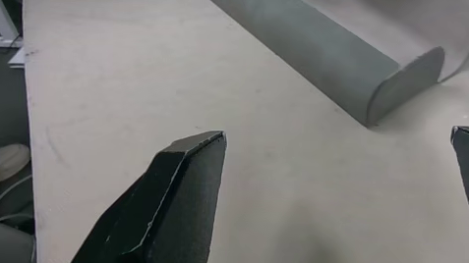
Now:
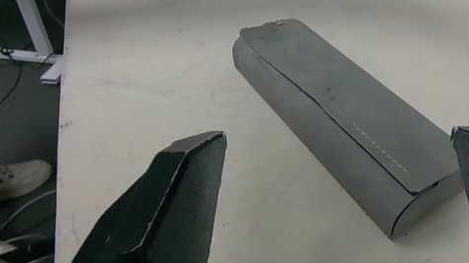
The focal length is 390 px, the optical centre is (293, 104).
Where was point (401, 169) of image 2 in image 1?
[372, 56]
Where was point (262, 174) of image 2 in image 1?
[237, 82]
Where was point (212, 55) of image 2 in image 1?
out of view
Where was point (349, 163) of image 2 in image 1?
[321, 60]
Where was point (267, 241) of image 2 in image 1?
[247, 137]
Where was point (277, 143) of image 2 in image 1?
[251, 57]
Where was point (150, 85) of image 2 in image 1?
[118, 17]
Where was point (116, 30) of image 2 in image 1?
out of view
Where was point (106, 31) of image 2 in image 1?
out of view
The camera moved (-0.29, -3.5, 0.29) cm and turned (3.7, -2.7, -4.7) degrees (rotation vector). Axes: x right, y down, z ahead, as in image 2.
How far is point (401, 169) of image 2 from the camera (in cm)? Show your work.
Same point in image 1: (372, 56)
Lens distortion: small
With the camera's turn undone = (372, 56) rotated by (-3.7, 2.7, 4.7) degrees = (394, 88)
Disparity in y = 88 - 169 = -81 px
Pixels from centre = 88 - 104 = -16 px
Depth = (focal length * move down - pixels from centre * move ahead) / disparity = (390 * (-3.5) - (-16) * 0.29) / (-81) = (-1365 - (-4.64)) / (-81) = -1360.36 / (-81) = 16.8 cm
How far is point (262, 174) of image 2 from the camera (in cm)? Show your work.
Same point in image 1: (237, 82)
Lens distortion: small
With the camera's turn undone = (237, 82) rotated by (-3.7, 2.7, 4.7) degrees = (257, 104)
Disparity in y = 104 - 174 = -70 px
Pixels from centre = 104 - 104 = 0 px
Depth = (focal length * move down - pixels from centre * move ahead) / disparity = (390 * (-3.5) - 0 * 0.29) / (-70) = (-1365 - 0) / (-70) = -1365 / (-70) = 19.5 cm
